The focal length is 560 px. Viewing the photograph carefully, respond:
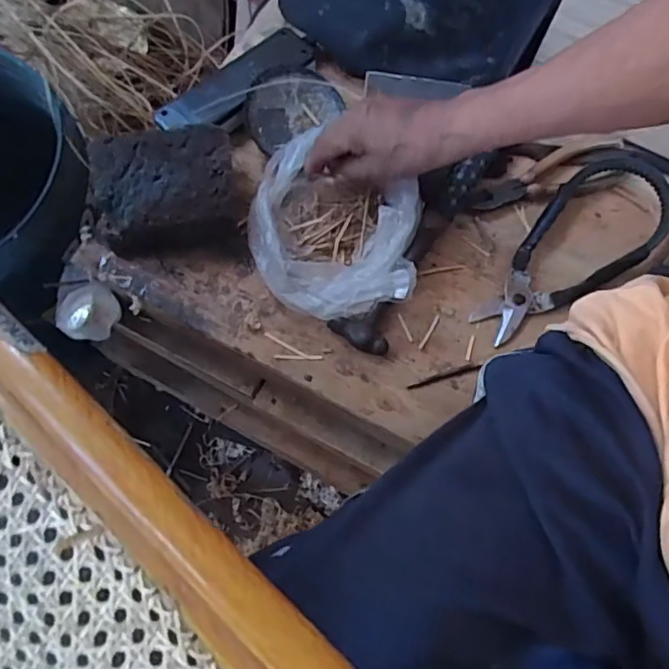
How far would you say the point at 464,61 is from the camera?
0.533 meters

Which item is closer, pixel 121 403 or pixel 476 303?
pixel 476 303

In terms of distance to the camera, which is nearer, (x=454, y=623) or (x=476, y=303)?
(x=454, y=623)

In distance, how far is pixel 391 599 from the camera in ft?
0.867

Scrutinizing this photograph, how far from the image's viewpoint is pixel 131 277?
19.42 inches

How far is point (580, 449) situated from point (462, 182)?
0.291 m

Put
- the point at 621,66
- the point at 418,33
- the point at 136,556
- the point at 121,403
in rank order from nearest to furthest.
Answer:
the point at 136,556 < the point at 621,66 < the point at 418,33 < the point at 121,403

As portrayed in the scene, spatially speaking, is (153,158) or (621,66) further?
(153,158)

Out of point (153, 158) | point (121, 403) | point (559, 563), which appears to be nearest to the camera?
point (559, 563)

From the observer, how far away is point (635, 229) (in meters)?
0.526

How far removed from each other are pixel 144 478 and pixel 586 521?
0.737 ft

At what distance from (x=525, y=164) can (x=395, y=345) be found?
0.741 ft

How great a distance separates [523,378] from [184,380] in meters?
0.379

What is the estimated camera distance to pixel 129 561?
260 millimetres

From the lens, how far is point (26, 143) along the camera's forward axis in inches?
25.56

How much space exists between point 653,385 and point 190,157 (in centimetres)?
39.0

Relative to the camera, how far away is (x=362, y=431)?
52.4 cm

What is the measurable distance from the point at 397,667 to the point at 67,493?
0.573 ft

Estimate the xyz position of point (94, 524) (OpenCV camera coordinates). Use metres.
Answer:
(-0.114, 0.090, 0.265)

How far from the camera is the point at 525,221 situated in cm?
52.8

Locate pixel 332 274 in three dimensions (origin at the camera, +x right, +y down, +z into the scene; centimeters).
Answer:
(-0.2, -5.0, 46.7)

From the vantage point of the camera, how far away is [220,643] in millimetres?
245

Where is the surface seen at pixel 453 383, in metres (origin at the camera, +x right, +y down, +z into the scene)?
(0.101, 0.041, 0.471)
